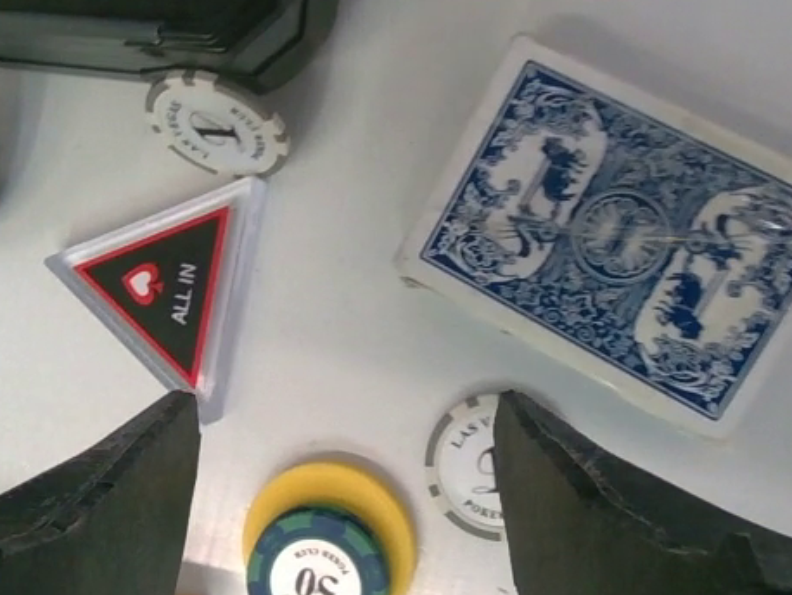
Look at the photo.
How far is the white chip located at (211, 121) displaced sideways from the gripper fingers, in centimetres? 3.6 centimetres to the left.
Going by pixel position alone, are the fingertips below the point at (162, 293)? Yes.
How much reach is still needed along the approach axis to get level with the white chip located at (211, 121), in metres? 0.084 metres.
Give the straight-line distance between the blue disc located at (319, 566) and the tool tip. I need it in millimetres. 74 millimetres.
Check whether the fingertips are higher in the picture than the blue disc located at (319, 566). Yes.
